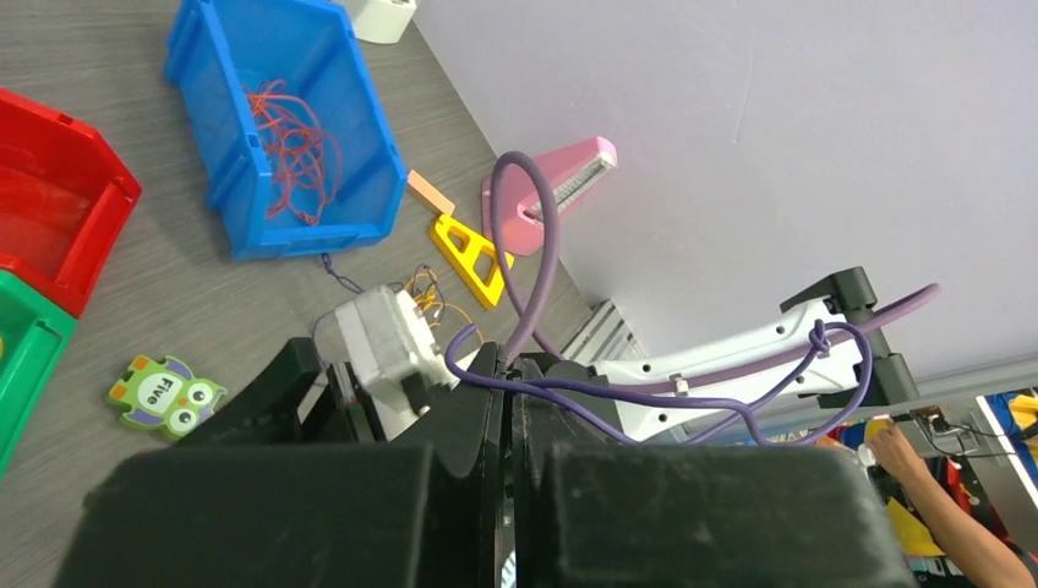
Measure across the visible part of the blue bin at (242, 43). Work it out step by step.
Physical size ≈ 17.3 cm
Edges: (198, 148), (373, 91)
Size in pixels = √((373 − 198)² + (148 − 91)²) = 184 px
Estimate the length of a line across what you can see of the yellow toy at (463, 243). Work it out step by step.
Physical size ≈ 12.9 cm
Edges: (442, 215), (501, 293)
Size in pixels = √((501 − 442)² + (293 − 215)²) = 98 px
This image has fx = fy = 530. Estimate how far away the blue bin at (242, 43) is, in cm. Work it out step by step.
Depth = focal length × physical size / size in pixels = 530 × 17.3 / 184 = 49.8 cm
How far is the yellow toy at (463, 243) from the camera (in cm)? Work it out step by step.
Depth = focal length × physical size / size in pixels = 530 × 12.9 / 98 = 69.8 cm
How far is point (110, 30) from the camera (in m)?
0.48
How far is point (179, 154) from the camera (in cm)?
48.8
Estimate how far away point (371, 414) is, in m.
0.23
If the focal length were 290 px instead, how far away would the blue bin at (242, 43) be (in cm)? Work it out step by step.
Depth = focal length × physical size / size in pixels = 290 × 17.3 / 184 = 27.3 cm
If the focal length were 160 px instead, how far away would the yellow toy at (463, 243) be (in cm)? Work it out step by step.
Depth = focal length × physical size / size in pixels = 160 × 12.9 / 98 = 21.1 cm
